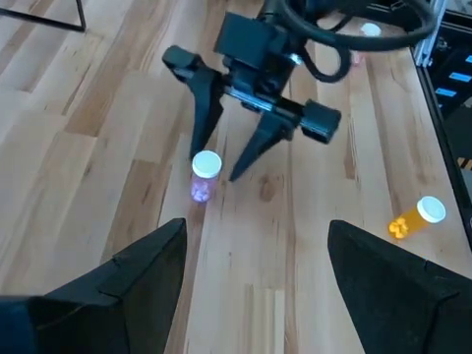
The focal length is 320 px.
The side offset from the fingertips to the red-pink medicine bottle at (207, 161) works out to 3.6cm to the left.
Along the tool axis, the red-pink medicine bottle at (207, 161) sits beyond the tool tip by 18.7cm.
